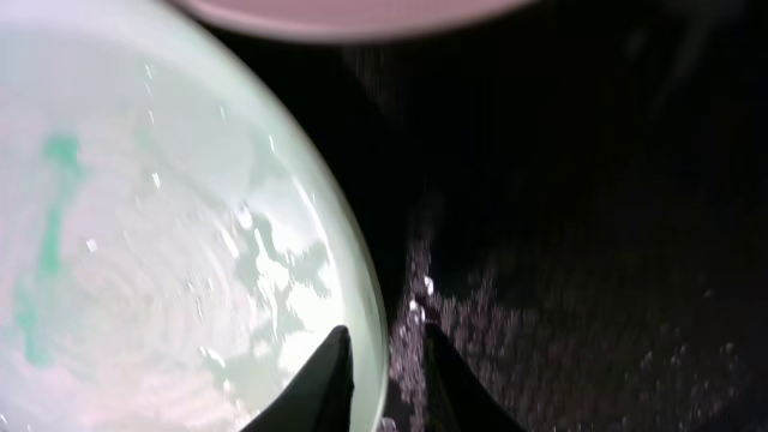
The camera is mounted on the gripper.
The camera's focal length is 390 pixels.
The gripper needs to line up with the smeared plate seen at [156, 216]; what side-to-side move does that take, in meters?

Left 0.067 m.

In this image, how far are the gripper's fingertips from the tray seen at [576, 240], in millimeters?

About 59 mm.

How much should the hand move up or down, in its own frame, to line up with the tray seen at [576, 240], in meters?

Up 0.022 m.

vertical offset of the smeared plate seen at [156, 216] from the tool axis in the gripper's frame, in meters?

Up 0.022 m.

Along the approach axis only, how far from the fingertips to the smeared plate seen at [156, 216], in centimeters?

About 3.3 cm.

